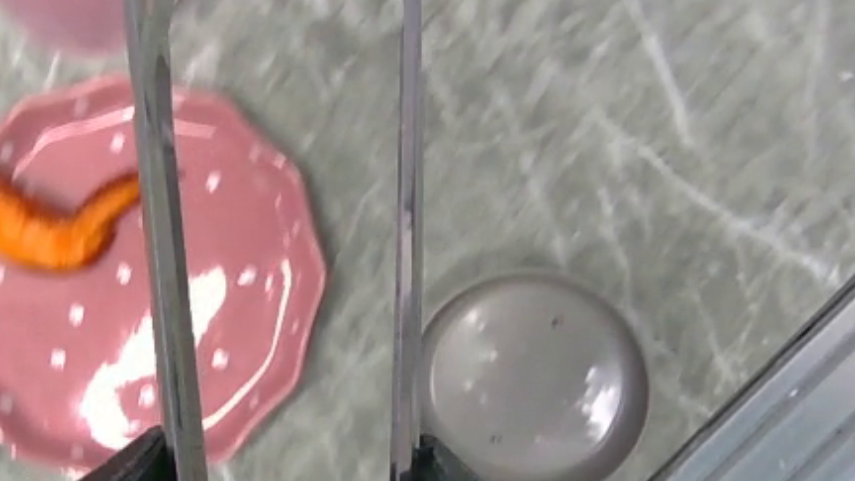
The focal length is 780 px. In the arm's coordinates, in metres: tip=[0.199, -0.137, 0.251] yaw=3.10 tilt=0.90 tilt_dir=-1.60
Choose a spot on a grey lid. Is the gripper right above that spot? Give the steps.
Grey lid: at (531, 381)
Where the gripper would land: (330, 397)
Gap right in the picture ≈ 0.100 m
Gap up in the picture ≈ 0.009 m
Picture right, in the arm's axes = (cos(yaw), sin(yaw)) = (cos(3.10), sin(3.10)) = (-0.999, 0.042)
Picture up, in the arm's axes = (-sin(yaw), cos(yaw)) = (-0.042, -0.999)
Move = gap right × picture right + gap up × picture up = 0.100 × (-0.999, 0.042) + 0.009 × (-0.042, -0.999) = (-0.100, -0.005) m
Target = tip + move = (0.199, -0.137) + (-0.100, -0.005) = (0.099, -0.142) m
Length of the move = √((-0.100)² + (-0.005)²) = 0.100 m
Lined up (within 0.02 m)? 0.100 ≥ 0.02, so no
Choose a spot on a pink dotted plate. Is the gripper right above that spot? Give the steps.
Pink dotted plate: at (121, 351)
Where the gripper would land: (330, 397)
Gap right in the picture ≈ -0.104 m
Gap up in the picture ≈ 0.023 m
Picture right, in the arm's axes = (cos(yaw), sin(yaw)) = (cos(3.10), sin(3.10)) = (-0.999, 0.042)
Picture up, in the arm's axes = (-sin(yaw), cos(yaw)) = (-0.042, -0.999)
Move = gap right × picture right + gap up × picture up = -0.104 × (-0.999, 0.042) + 0.023 × (-0.042, -0.999) = (0.103, -0.027) m
Target = tip + move = (0.199, -0.137) + (0.103, -0.027) = (0.302, -0.164) m
Length of the move = √(0.103² + (-0.027)²) = 0.106 m
Lined up (within 0.02 m)? 0.106 ≥ 0.02, so no
